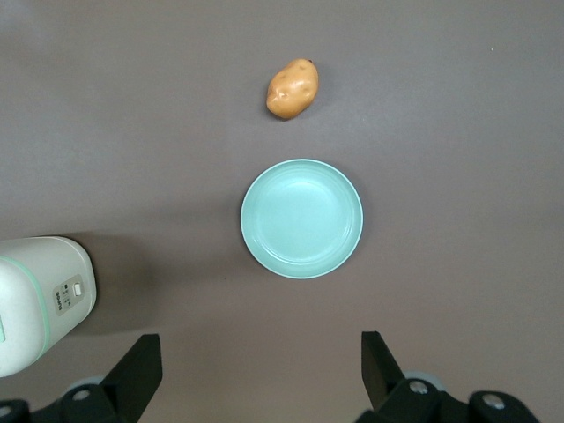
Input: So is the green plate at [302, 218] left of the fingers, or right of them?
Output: right
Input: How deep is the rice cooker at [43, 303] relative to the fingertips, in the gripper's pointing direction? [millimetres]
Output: Approx. 283 mm.
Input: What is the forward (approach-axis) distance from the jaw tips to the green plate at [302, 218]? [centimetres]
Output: 41.6 cm.
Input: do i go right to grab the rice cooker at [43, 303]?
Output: no
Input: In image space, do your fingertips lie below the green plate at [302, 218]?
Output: Yes.
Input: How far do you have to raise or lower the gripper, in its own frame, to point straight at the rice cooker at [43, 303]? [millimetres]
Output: 107 mm down.
